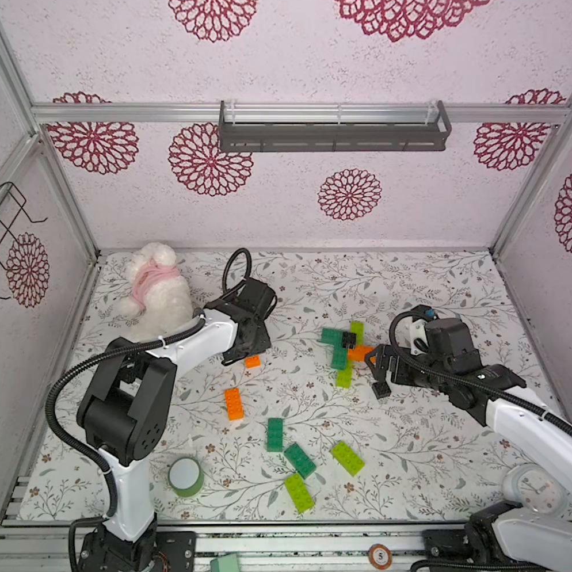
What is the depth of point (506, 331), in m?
1.07
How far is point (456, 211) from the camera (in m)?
1.19
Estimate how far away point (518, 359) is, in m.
1.01
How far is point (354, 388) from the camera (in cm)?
96.7
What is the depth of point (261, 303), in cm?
79.6
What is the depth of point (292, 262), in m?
1.22
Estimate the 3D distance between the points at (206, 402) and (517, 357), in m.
0.73
